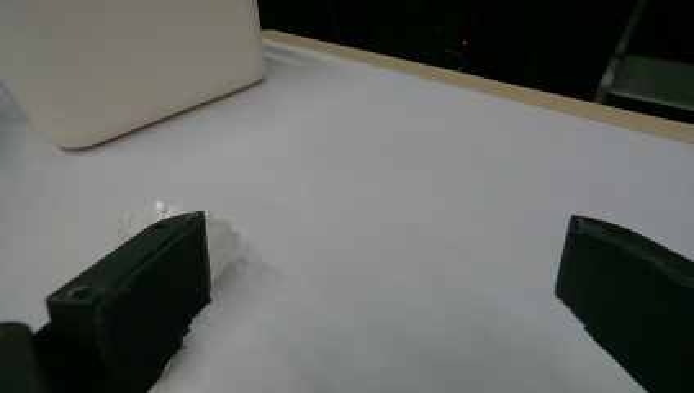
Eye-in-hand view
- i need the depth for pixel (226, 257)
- 8.5 inches
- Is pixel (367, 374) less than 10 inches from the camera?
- Yes
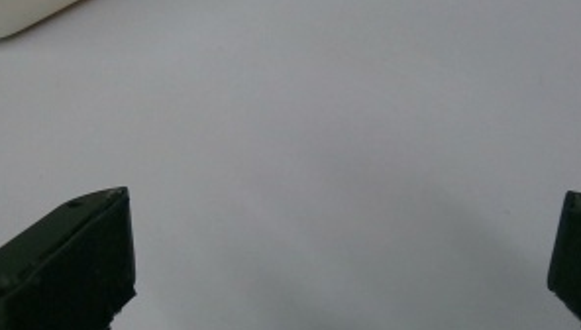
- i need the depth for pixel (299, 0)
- 11.3 inches
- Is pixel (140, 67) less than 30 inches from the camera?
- Yes
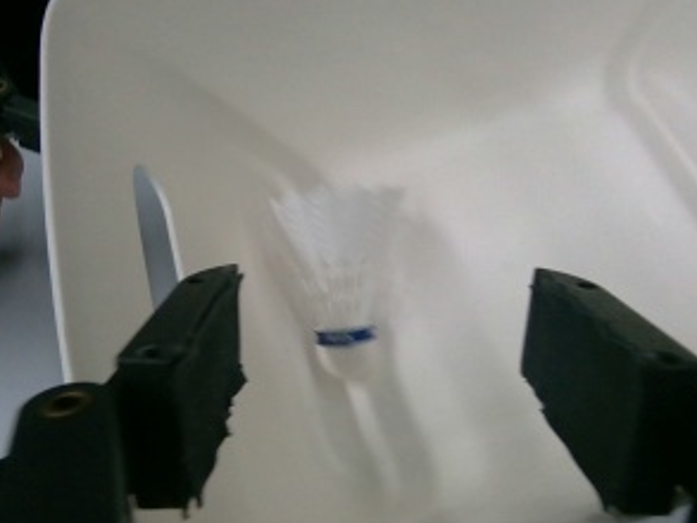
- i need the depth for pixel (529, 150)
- 10.4 inches
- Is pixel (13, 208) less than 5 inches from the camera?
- No
